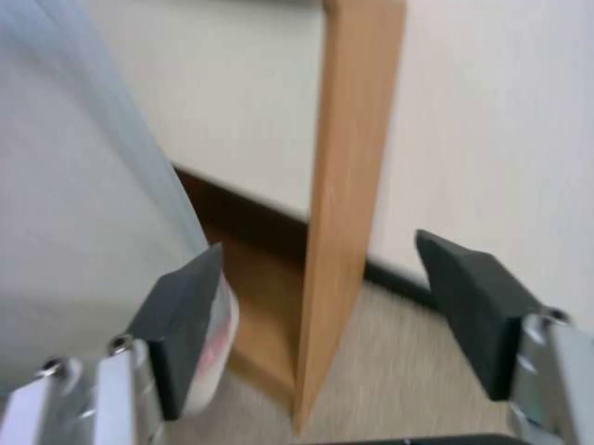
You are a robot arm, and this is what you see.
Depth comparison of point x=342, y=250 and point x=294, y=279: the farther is point x=294, y=279.
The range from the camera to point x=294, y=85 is 29.8 cm.
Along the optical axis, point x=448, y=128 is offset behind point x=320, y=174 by 24.6 cm.
